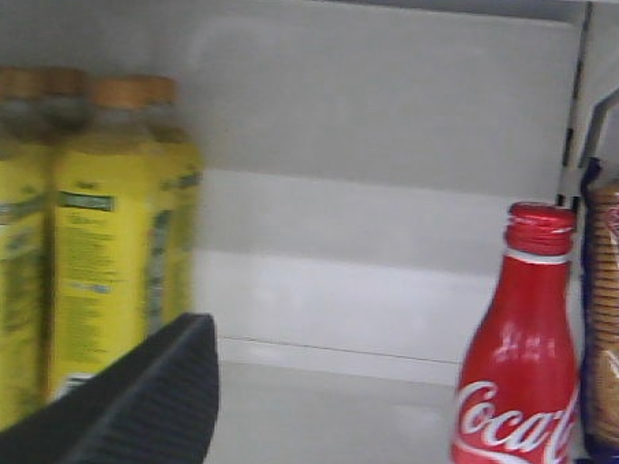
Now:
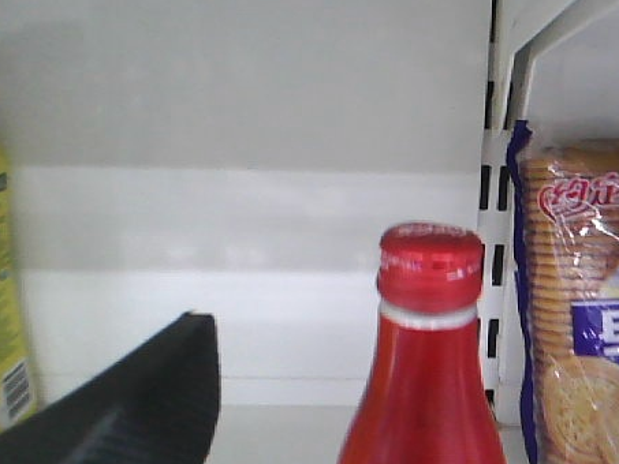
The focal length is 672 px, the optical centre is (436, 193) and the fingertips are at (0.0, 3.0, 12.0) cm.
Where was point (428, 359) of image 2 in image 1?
[534, 283]
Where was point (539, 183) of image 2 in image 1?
[604, 206]
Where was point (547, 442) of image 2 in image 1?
[597, 411]
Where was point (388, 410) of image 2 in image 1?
[506, 315]
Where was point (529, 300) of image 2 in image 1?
[591, 299]
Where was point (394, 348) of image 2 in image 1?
[512, 275]
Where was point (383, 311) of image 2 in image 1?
[507, 253]
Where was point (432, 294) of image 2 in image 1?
[540, 241]
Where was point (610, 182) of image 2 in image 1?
out of view
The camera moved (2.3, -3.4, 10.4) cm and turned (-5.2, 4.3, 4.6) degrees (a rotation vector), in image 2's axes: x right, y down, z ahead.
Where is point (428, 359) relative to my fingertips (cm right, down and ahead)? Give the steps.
In image 1: (534, 283)
Lens distortion: small
With the camera's turn undone = (534, 283) rotated by (5.2, -4.3, -4.6) degrees = (487, 215)
Disparity in y = 215 - 359 = -144 px
Pixels from centre = 215 - 193 = 22 px
Depth = (focal length * move down - pixels from centre * move ahead) / disparity = (672 * (-3.4) - 22 * 10.4) / (-144) = (-2284.8 - 228.8) / (-144) = -2513.6 / (-144) = 17.5 cm
Right of the camera = (x - centre x) * depth / focal length = (428 - 436) * 17.5 / 672 = -0.2 cm
Down from the camera = (y - centre y) * depth / focal length = (359 - 193) * 17.5 / 672 = 4.3 cm
Offset = (right, down, depth) - fingertips = (-0.2, 4.3, 17.5) - (0.0, 3.0, 12.0) = (-0.2, 1.3, 5.5) cm
Between the fingers? no
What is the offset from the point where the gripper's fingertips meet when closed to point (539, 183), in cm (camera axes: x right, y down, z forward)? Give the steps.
In image 1: (604, 206)
Lens distortion: small
With the camera's turn undone = (604, 206) rotated by (5.2, -4.3, -4.6) degrees = (550, 134)
Disparity in y = 134 - 183 = -49 px
Pixels from centre = 134 - 193 = -59 px
Depth = (focal length * move down - pixels from centre * move ahead) / disparity = (672 * (-3.4) - (-59) * 10.4) / (-49) = (-2284.8 - (-613.6)) / (-49) = -1671.2 / (-49) = 34.1 cm
Right of the camera = (x - centre x) * depth / focal length = (539 - 436) * 34.1 / 672 = 5.2 cm
Down from the camera = (y - centre y) * depth / focal length = (183 - 193) * 34.1 / 672 = -0.5 cm
Offset = (right, down, depth) - fingertips = (5.2, -0.5, 34.1) - (0.0, 3.0, 12.0) = (5.2, -3.5, 22.1) cm
Between the fingers? no
